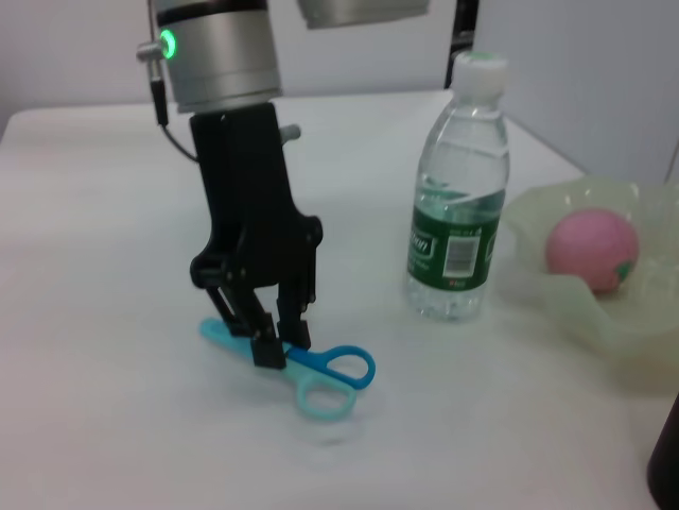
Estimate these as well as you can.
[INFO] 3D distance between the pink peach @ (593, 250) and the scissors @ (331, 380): 21.3 centimetres
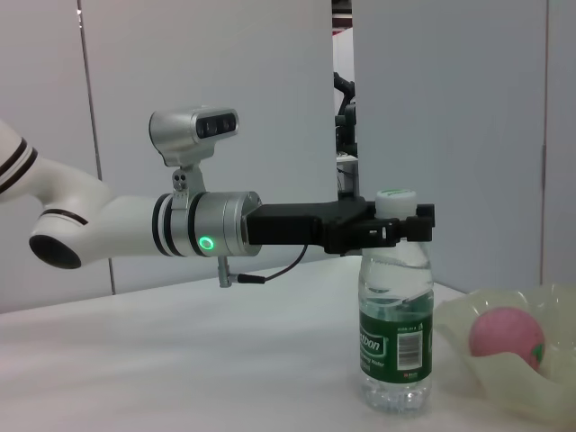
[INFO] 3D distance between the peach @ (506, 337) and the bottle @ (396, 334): 11.6 centimetres
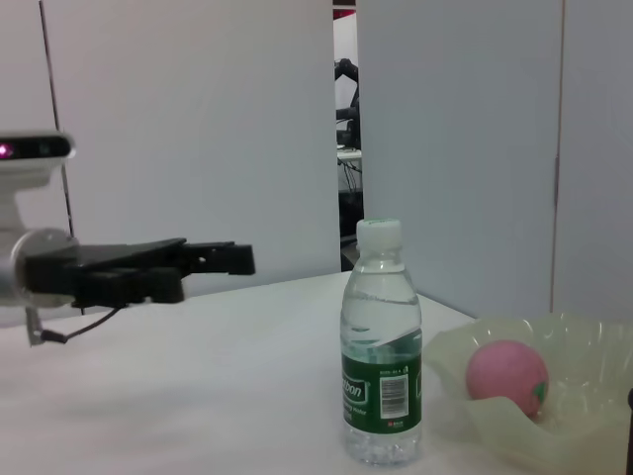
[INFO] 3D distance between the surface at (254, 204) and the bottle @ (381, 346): 51.3 centimetres
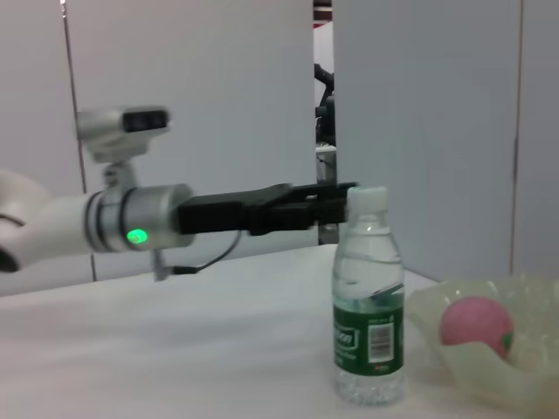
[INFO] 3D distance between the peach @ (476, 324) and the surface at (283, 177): 51.3 centimetres
